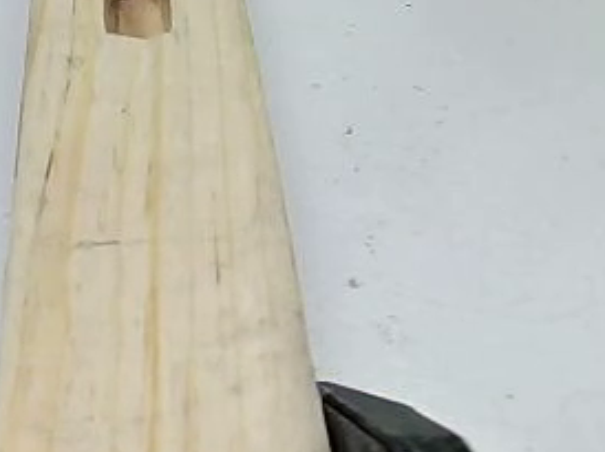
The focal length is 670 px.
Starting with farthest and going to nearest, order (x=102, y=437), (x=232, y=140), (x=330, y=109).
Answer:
(x=330, y=109) → (x=232, y=140) → (x=102, y=437)

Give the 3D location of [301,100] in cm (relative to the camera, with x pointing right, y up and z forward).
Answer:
(-0.1, 2.4, 14.2)

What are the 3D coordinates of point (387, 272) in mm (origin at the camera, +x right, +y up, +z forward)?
(14, -8, 117)

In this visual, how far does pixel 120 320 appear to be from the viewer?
80 millimetres

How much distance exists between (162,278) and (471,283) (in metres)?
0.057

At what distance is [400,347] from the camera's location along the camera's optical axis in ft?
0.354

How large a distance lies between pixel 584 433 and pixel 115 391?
0.071m

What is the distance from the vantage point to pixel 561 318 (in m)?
0.119

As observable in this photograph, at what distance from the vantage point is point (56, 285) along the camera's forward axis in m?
0.082

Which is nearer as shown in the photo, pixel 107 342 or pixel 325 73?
pixel 107 342

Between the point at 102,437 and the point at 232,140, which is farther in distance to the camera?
the point at 232,140

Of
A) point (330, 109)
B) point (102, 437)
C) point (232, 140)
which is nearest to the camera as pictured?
point (102, 437)

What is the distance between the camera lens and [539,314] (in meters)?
0.119

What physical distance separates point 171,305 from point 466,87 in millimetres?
93

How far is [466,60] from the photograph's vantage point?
0.160 m

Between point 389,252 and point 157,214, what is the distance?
4.4 cm

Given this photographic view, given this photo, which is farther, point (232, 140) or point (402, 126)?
point (402, 126)

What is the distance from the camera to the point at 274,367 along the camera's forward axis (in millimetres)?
81

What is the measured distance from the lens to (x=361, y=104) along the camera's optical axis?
144 mm

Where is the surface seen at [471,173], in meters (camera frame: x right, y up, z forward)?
(0.030, 0.009, 0.138)

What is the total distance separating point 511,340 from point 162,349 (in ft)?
0.199

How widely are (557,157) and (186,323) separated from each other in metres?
0.092

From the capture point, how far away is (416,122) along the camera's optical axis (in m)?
0.144
